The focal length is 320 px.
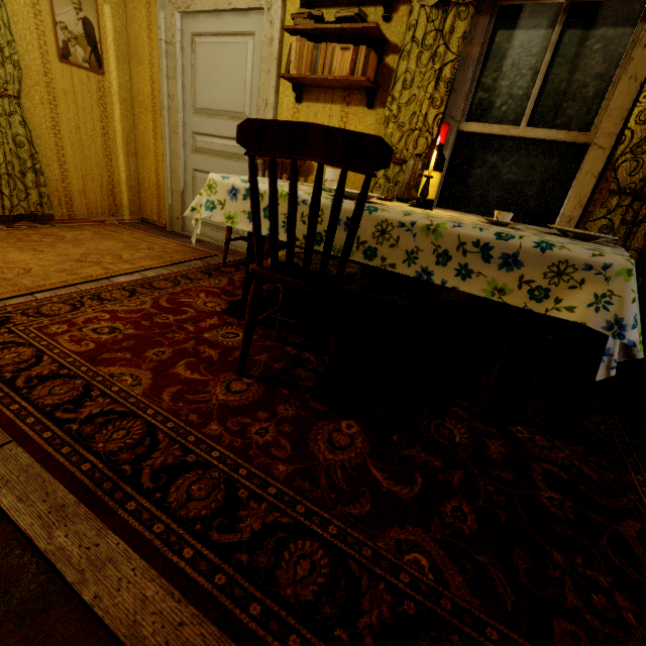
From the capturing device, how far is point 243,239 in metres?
3.14

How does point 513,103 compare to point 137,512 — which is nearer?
point 137,512

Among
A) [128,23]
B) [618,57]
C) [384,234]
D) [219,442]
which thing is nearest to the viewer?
[219,442]

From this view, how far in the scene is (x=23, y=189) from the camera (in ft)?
10.3

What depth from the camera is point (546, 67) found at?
6.80ft

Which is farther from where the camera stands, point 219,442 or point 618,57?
point 618,57

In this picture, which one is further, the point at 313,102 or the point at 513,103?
the point at 313,102

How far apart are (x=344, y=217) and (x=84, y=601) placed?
1508 mm

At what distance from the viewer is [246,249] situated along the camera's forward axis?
3389 millimetres

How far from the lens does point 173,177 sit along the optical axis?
152 inches

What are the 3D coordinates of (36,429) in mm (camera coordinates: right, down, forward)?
(-1004, 373, 1133)

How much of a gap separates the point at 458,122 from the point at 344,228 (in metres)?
1.61

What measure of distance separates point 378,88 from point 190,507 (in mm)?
2943

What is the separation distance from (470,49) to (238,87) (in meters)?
2.12

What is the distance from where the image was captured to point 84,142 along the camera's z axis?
3.52m

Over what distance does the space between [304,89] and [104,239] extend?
2426mm

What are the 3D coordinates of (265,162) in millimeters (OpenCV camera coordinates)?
(-555, -1567, 3145)

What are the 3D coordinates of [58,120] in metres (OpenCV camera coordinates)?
(-2.68, -2.05, 3.27)

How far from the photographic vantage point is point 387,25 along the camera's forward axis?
2391mm

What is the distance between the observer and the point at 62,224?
3.59 metres

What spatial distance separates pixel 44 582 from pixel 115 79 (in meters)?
4.64

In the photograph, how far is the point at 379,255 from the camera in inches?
57.9

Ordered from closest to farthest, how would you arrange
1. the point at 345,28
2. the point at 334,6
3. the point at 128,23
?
the point at 345,28 → the point at 334,6 → the point at 128,23
